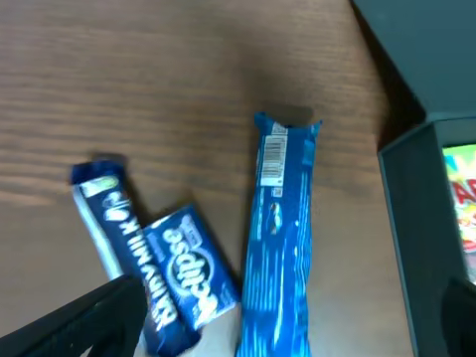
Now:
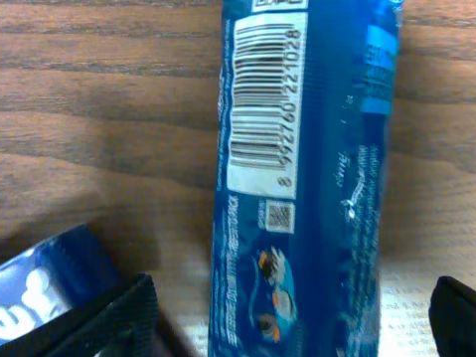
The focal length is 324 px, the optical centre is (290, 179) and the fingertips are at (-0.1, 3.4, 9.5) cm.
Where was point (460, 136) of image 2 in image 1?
[345, 181]
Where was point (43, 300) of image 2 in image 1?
[187, 227]
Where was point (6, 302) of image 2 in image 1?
[173, 227]
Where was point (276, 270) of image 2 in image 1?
[276, 209]
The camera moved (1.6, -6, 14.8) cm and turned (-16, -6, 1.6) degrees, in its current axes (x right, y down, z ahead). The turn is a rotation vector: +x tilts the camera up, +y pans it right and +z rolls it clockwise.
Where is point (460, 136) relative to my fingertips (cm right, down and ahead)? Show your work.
Same point in image 1: (345, 181)
Lens distortion: small
Corrected for the turn = (345, 181) rotated by (16, 6, -1.6) degrees = (383, 85)
Parallax in x = 383 - 460 = -77 px
Pixels from centre = 383 - 290 = 93 px
Depth = (focal length × move right - pixels from centre × move ahead) / parallax = (324 × 1.6 - 93 × 14.8) / (-77) = (518.4 - 1376.4) / (-77) = -858 / (-77) = 11.1 cm
Right of the camera = (x - centre x) × depth / focal length = (460 - 290) × 11.1 / 324 = 5.8 cm
Down from the camera = (y - centre y) × depth / focal length = (136 - 179) × 11.1 / 324 = -1.5 cm
Offset = (right, down, depth) - fingertips = (5.8, -1.5, 11.1) - (-0.1, 3.4, 9.5) = (5.9, -4.9, 1.6) cm
If I closed now, would that point be between the fingertips? no
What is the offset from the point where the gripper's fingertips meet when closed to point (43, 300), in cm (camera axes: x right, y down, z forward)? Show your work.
Same point in image 1: (187, 227)
Lens distortion: small
Corrected for the turn = (187, 227) rotated by (16, 6, -1.6) degrees = (224, 138)
Parallax in x = 224 - 43 = 181 px
Pixels from centre = 224 - 290 = -66 px
Depth = (focal length × move right - pixels from centre × move ahead) / parallax = (324 × 1.6 - (-66) × 14.8) / 181 = (518.4 - (-976.8)) / 181 = 1495.2 / 181 = 8.3 cm
Right of the camera = (x - centre x) × depth / focal length = (43 - 290) × 8.3 / 324 = -6.3 cm
Down from the camera = (y - centre y) × depth / focal length = (300 - 179) × 8.3 / 324 = 3.1 cm
Offset = (right, down, depth) - fingertips = (-6.3, 3.1, 8.3) - (-0.1, 3.4, 9.5) = (-6.2, -0.3, -1.2) cm
If I closed now, would that point be between the fingertips? no
